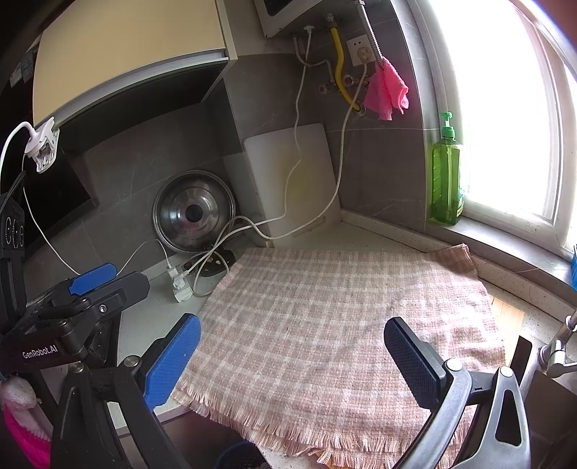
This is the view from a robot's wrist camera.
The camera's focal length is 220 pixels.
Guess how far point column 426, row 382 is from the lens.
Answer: About 63 millimeters from the camera.
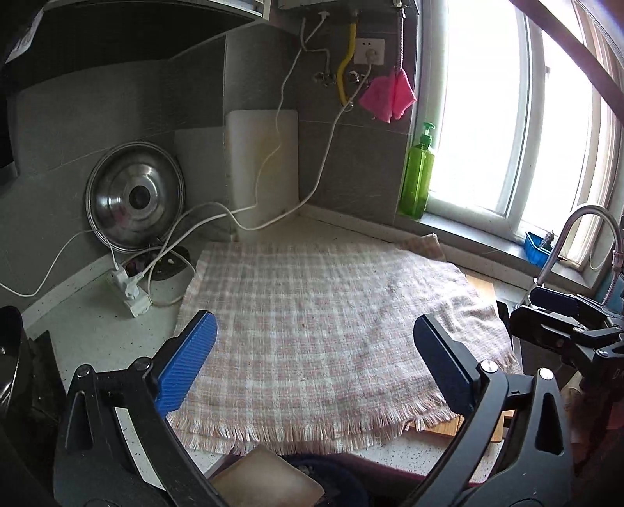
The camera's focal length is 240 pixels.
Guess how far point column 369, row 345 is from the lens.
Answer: About 373 millimeters from the camera.
